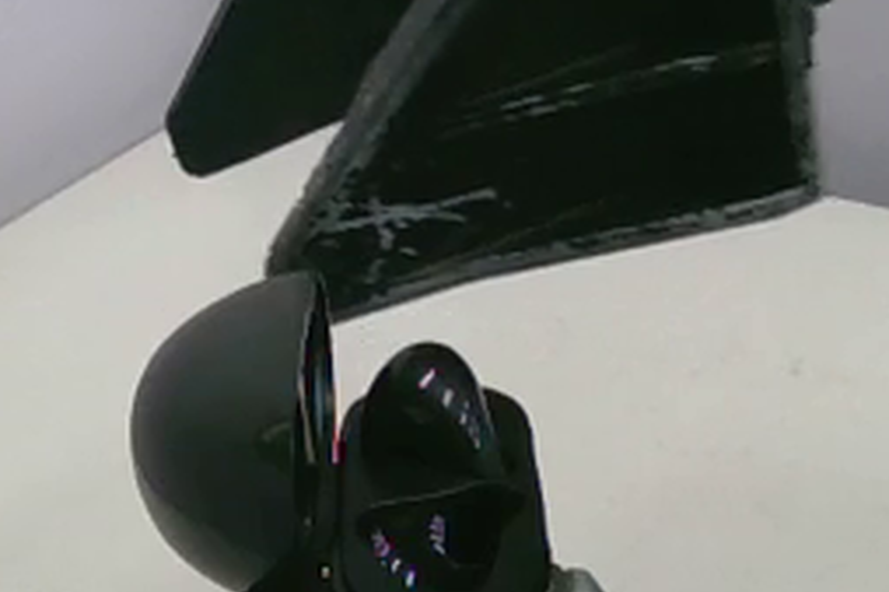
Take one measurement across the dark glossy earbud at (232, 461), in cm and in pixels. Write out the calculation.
Real size ≈ 2.9 cm
Edges: (232, 296), (232, 590)
Size in pixels = 590 - 296 = 294 px
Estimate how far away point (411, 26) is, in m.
0.19
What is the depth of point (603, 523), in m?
0.56
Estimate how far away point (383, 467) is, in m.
0.14
